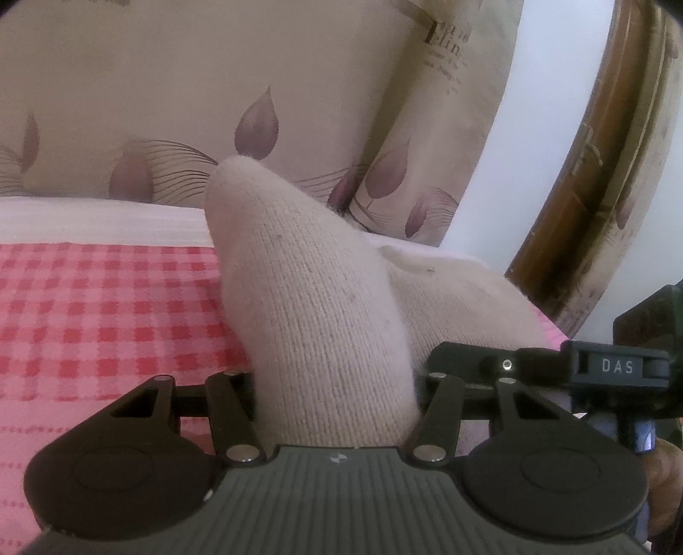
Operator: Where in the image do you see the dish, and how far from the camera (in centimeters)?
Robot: I'd need a view that shows the dish, and this one doesn't.
Operator: Which lies at the greater depth: the beige knitted garment at (316, 299) or the surface at (404, 194)?
Robot: The surface at (404, 194).
Operator: Is there a beige curtain in view? Write 1 for yes and 0 for no.
Robot: 1
